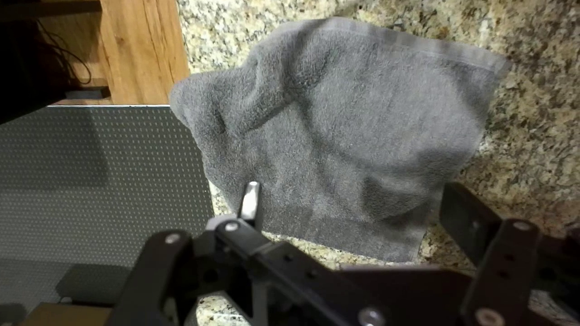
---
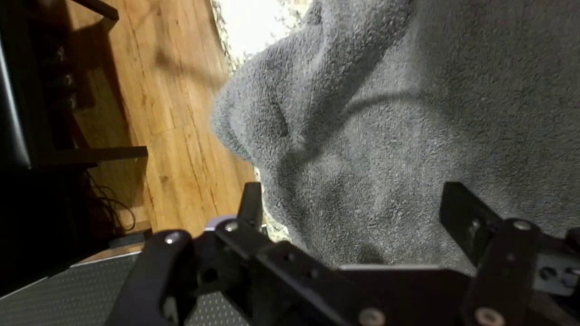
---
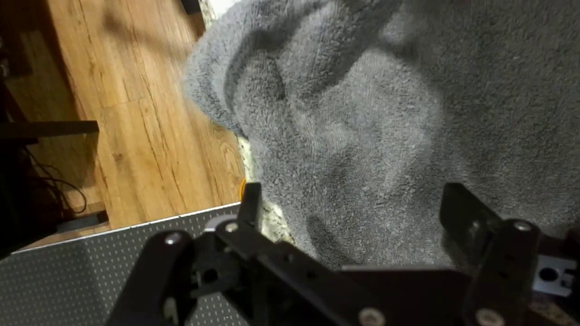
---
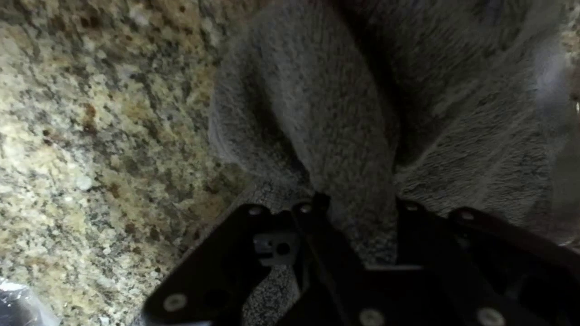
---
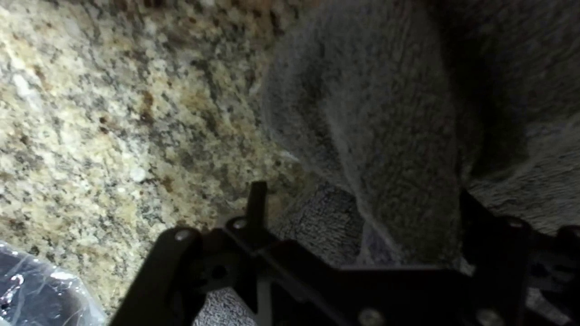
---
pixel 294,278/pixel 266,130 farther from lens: Pixel 266,130
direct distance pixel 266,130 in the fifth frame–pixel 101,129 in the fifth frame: 9.4 cm
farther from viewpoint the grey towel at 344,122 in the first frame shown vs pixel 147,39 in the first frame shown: Pixel 147,39 in the first frame shown
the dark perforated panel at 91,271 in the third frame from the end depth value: 121.2 cm
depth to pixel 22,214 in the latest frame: 21.3 cm
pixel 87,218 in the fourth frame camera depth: 21.6 cm
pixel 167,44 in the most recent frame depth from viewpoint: 16.9 cm
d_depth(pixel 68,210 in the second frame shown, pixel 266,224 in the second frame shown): 83.8 cm
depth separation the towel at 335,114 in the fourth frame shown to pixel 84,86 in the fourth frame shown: 6.3 cm
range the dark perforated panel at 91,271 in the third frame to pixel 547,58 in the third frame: 141.9 cm
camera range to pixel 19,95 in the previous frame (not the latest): 18.7 cm
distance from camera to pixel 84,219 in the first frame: 167.5 cm
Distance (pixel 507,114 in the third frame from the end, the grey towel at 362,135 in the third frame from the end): 9.7 cm
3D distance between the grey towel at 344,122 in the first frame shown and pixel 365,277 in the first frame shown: 29.4 cm
